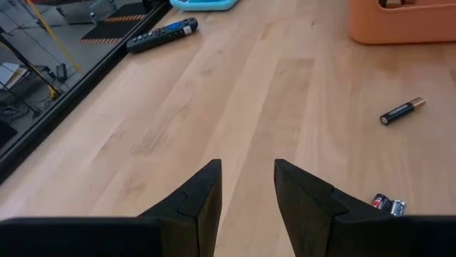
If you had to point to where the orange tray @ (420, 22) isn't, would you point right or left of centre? left
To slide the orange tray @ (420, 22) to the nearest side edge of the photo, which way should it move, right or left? right
